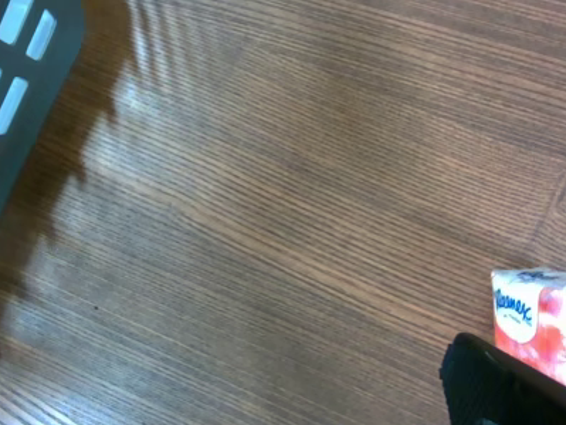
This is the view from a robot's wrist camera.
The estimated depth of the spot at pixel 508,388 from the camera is 8.2 cm.
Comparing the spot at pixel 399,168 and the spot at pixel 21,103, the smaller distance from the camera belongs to the spot at pixel 21,103.
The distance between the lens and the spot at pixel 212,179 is 23.5 cm.
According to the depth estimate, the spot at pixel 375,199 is 23.4 cm from the camera.
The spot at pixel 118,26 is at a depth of 23.6 cm.
